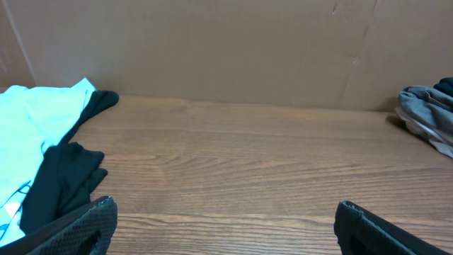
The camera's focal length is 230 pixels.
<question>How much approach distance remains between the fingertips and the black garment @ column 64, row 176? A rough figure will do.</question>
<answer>167 mm</answer>
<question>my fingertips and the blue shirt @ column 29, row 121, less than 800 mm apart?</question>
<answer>yes</answer>
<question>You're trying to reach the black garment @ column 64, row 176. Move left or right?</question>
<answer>left</answer>
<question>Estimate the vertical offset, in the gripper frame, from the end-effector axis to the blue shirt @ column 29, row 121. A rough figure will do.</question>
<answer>down: 88 mm</answer>
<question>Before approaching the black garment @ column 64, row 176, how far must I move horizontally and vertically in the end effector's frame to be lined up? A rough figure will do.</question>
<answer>left: 212 mm, down: 115 mm</answer>
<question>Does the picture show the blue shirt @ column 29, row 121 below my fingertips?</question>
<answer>no</answer>
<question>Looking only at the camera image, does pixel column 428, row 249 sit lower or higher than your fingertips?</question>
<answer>lower</answer>
